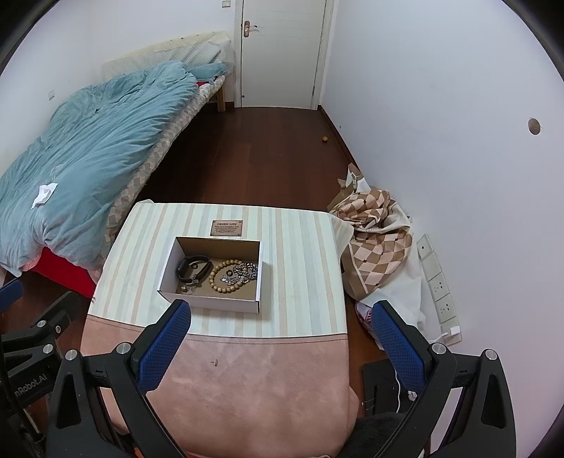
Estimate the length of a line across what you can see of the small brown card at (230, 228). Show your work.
Real size ≈ 7.5 cm
Edge pixels: (211, 228), (242, 228)
Size in the image = 242 - 211 = 31 px
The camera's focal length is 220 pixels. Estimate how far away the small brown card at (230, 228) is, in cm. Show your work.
Depth = focal length * real size / size in the image = 220 * 7.5 / 31 = 53.2 cm
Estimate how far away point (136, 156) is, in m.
0.582
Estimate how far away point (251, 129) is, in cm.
173.7
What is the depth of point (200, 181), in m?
1.269
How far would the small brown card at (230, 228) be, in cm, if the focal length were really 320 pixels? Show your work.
Depth = focal length * real size / size in the image = 320 * 7.5 / 31 = 77.4 cm
